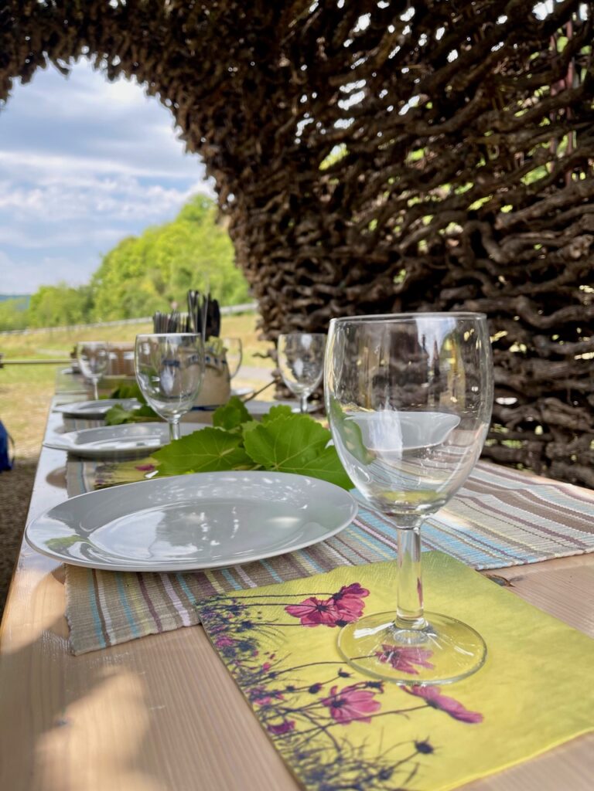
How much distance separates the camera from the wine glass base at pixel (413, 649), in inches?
16 in
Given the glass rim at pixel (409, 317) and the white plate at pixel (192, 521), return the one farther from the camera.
the white plate
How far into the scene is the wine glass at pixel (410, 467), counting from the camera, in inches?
16 in
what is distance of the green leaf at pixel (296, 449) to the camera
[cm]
65 cm
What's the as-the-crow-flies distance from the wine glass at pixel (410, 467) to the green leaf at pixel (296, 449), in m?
0.25 m
